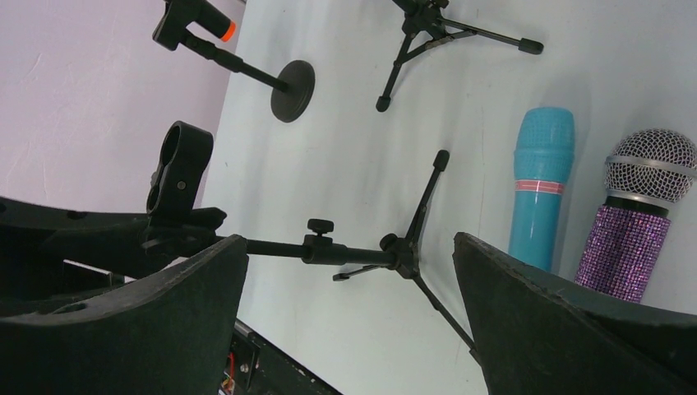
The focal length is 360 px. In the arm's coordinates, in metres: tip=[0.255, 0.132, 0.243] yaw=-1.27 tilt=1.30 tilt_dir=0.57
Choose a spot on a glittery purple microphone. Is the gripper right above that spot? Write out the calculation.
Glittery purple microphone: at (652, 160)
Going straight down, the gripper lands at: (535, 275)
Gap right in the image ≈ 0.097 m
Gap up in the image ≈ 0.062 m
Image right, in the arm's axes = (cos(yaw), sin(yaw)) = (cos(-1.27), sin(-1.27)) = (0.296, -0.955)
Image up, in the arm's axes = (-sin(yaw), cos(yaw)) = (0.955, 0.296)
Move = gap right × image right + gap up × image up = 0.097 × (0.296, -0.955) + 0.062 × (0.955, 0.296) = (0.088, -0.074) m
Goal = tip + move = (0.255, 0.132) + (0.088, -0.074) = (0.343, 0.058) m
Length of the move = √(0.088² + (-0.074)²) = 0.115 m
Lined up (within 0.02 m)? 0.115 ≥ 0.02, so no
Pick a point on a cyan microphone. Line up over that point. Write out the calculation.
Cyan microphone: at (543, 162)
Going straight down, the gripper lands at: (535, 275)
Gap right in the image ≈ 0.032 m
Gap up in the image ≈ 0.083 m
Image right, in the arm's axes = (cos(yaw), sin(yaw)) = (cos(-1.27), sin(-1.27)) = (0.296, -0.955)
Image up, in the arm's axes = (-sin(yaw), cos(yaw)) = (0.955, 0.296)
Move = gap right × image right + gap up × image up = 0.032 × (0.296, -0.955) + 0.083 × (0.955, 0.296) = (0.089, -0.006) m
Goal = tip + move = (0.255, 0.132) + (0.089, -0.006) = (0.344, 0.126) m
Length of the move = √(0.089² + (-0.006)²) = 0.089 m
Lined up before the move (within 0.02 m)? 0.089 ≥ 0.02, so no
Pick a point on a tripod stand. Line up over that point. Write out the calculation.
Tripod stand: at (424, 20)
Going straight down, the gripper lands at: (535, 275)
Gap right in the image ≈ -0.046 m
Gap up in the image ≈ 0.256 m
Image right, in the arm's axes = (cos(yaw), sin(yaw)) = (cos(-1.27), sin(-1.27)) = (0.296, -0.955)
Image up, in the arm's axes = (-sin(yaw), cos(yaw)) = (0.955, 0.296)
Move = gap right × image right + gap up × image up = -0.046 × (0.296, -0.955) + 0.256 × (0.955, 0.296) = (0.231, 0.120) m
Goal = tip + move = (0.255, 0.132) + (0.231, 0.120) = (0.486, 0.252) m
Length of the move = √(0.231² + 0.120²) = 0.260 m
Lined up before the move (within 0.02 m)? 0.260 ≥ 0.02, so no
